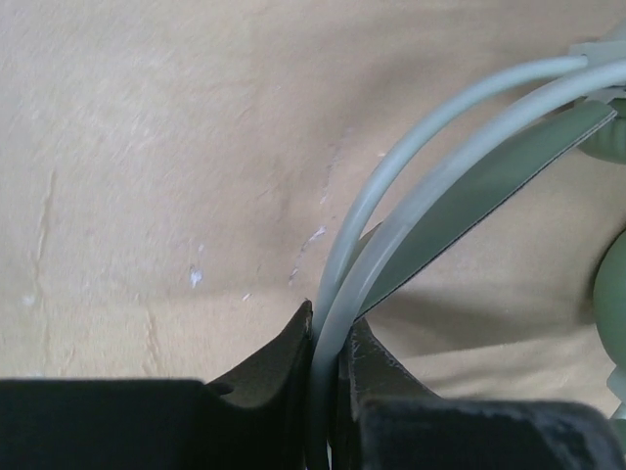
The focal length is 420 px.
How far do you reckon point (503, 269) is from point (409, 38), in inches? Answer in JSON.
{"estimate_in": 4.5}

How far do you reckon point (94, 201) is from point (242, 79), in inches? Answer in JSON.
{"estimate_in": 2.9}

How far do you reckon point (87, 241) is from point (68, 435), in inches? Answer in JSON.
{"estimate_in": 6.2}

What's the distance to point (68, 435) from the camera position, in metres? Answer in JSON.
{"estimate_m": 0.033}

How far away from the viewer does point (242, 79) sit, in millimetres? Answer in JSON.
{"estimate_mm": 162}

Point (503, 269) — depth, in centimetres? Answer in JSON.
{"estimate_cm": 19.6}

